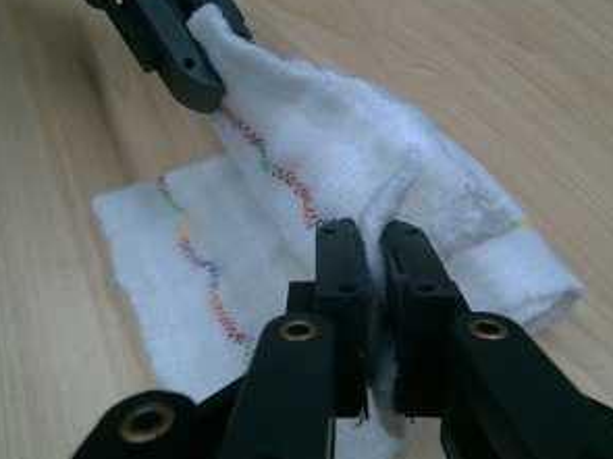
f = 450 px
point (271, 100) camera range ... 11.2 cm
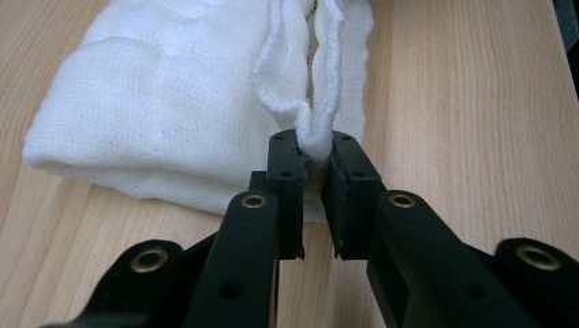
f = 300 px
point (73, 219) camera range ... 12.9 cm
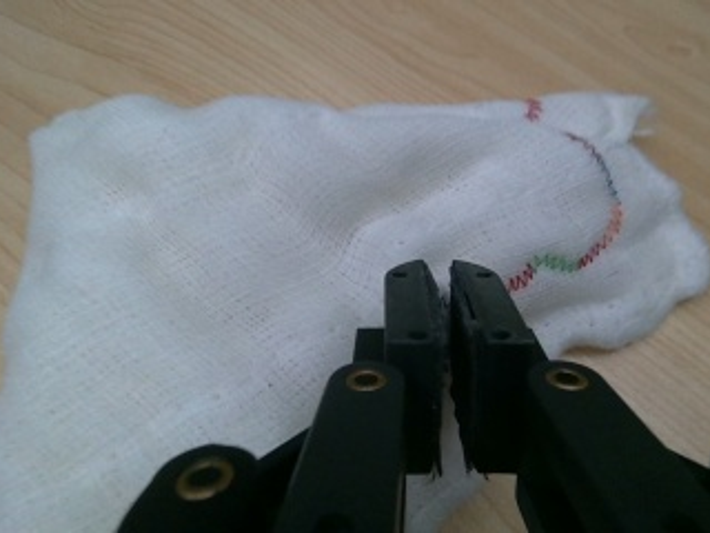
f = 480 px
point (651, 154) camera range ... 16.0 cm
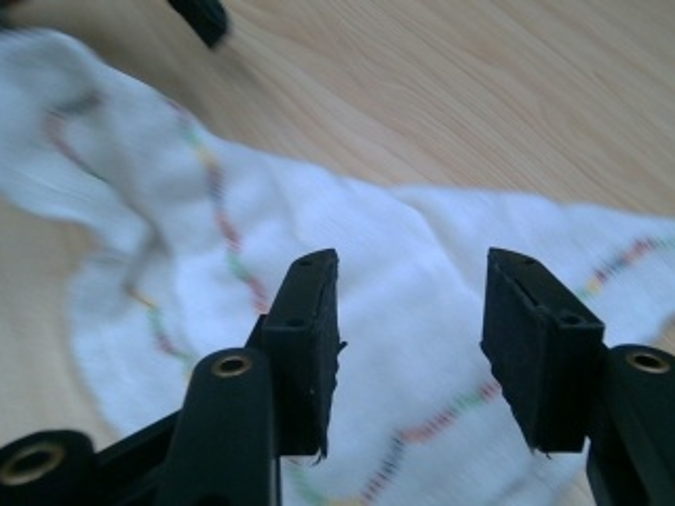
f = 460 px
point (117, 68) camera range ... 27.6 cm
